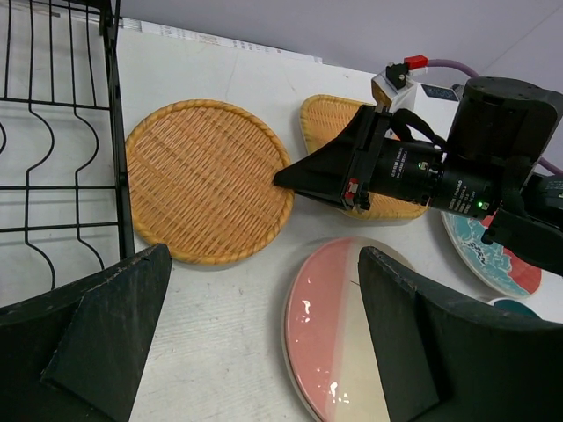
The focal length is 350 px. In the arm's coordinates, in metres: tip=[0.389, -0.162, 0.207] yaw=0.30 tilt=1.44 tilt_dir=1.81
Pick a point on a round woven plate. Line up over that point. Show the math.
Round woven plate: pixel (204, 158)
Spot straight below the gripper: (171, 336)
Error right in the picture: about 0.002 m
Error up in the picture: about 0.178 m
Picture right, in the arm's axes = (cos(yaw), sin(yaw)) = (cos(0.30), sin(0.30)) = (0.955, 0.296)
Picture up, in the arm's axes = (-sin(yaw), cos(yaw)) = (-0.296, 0.955)
Move = error right * picture right + error up * picture up = 0.002 * (0.955, 0.296) + 0.178 * (-0.296, 0.955) = (-0.051, 0.171) m
Target = tip + move = (0.389, -0.162) + (-0.051, 0.171) = (0.338, 0.009) m
Distance to move = sqrt((-0.051)^2 + 0.171^2) = 0.178 m
Lined up already (within 0.02 m)? 0.178 >= 0.02, so no
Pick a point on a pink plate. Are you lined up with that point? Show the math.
Pink plate: pixel (329, 349)
Spot straight below the gripper: (171, 336)
Error right in the picture: about 0.148 m
Error up in the picture: about -0.002 m
Picture right, in the arm's axes = (cos(yaw), sin(yaw)) = (cos(0.30), sin(0.30)) = (0.955, 0.296)
Picture up, in the arm's axes = (-sin(yaw), cos(yaw)) = (-0.296, 0.955)
Move = error right * picture right + error up * picture up = 0.148 * (0.955, 0.296) + (-0.002) * (-0.296, 0.955) = (0.142, 0.042) m
Target = tip + move = (0.389, -0.162) + (0.142, 0.042) = (0.531, -0.120) m
Distance to move = sqrt(0.142^2 + 0.042^2) = 0.148 m
Lined up (within 0.02 m)? 0.148 >= 0.02, so no
